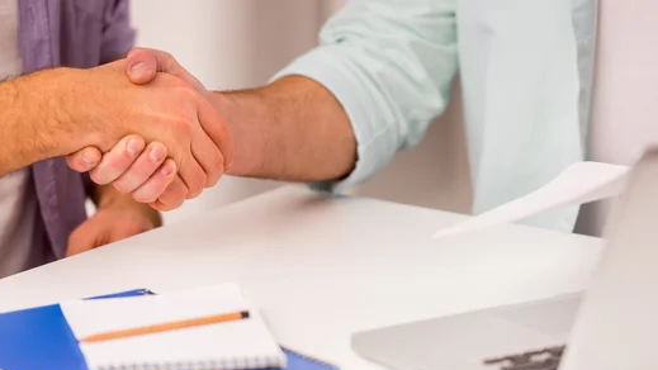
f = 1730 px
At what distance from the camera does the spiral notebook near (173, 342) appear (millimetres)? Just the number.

1267

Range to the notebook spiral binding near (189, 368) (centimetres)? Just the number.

123.1

